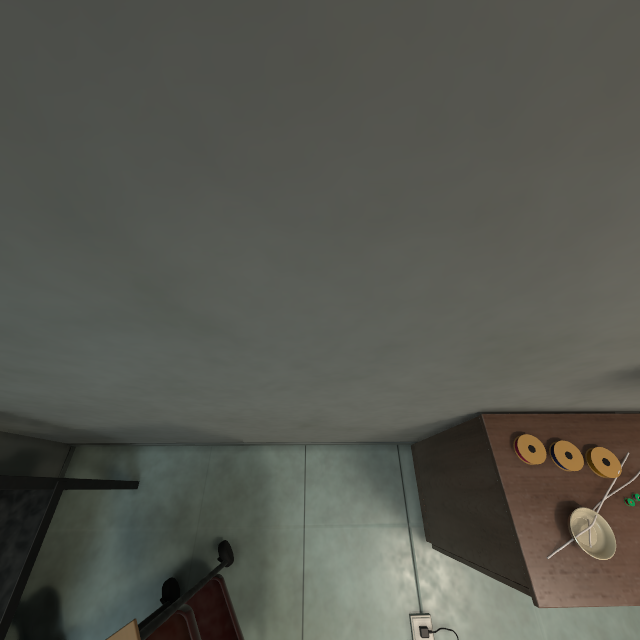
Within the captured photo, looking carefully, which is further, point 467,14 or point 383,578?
point 383,578

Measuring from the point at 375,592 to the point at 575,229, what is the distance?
1792mm

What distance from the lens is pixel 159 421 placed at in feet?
3.670

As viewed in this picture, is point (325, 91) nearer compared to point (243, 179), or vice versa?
point (325, 91)

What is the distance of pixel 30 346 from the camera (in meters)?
0.530

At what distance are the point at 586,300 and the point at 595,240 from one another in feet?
0.479

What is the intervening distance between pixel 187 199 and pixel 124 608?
1976 mm

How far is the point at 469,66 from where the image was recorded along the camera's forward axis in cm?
18.3

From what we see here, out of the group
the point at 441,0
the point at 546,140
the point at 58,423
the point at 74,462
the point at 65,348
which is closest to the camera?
the point at 441,0

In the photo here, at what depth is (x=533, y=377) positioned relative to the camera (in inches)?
27.84

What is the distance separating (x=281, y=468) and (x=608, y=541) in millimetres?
1362

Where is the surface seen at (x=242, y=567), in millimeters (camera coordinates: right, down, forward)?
(-389, 1242, 1408)

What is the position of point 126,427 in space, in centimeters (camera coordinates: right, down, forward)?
(-84.0, 46.7, 121.9)

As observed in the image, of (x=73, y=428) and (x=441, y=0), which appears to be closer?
(x=441, y=0)

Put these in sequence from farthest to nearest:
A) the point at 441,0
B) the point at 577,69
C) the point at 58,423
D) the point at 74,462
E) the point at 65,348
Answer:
the point at 74,462 → the point at 58,423 → the point at 65,348 → the point at 577,69 → the point at 441,0

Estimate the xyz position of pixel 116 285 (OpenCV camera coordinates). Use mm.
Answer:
(-271, -46, 374)

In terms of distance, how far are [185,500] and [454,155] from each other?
75.97 inches

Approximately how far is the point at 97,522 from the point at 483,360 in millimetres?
2017

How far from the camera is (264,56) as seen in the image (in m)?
0.178

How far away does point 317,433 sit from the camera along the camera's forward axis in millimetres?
1397

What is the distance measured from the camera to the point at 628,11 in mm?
162

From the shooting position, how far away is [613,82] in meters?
0.191

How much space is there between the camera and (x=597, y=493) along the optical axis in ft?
2.891
